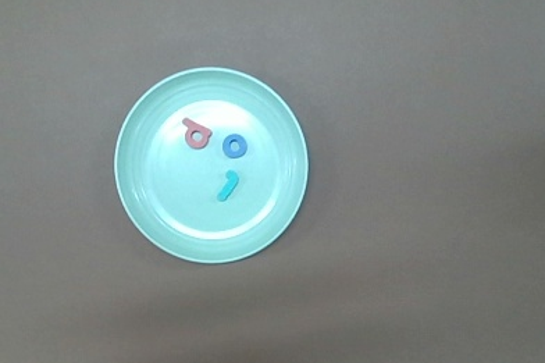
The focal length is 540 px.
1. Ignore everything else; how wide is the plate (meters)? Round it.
approx. 0.20 m
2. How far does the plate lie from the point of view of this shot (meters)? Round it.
approx. 0.57 m
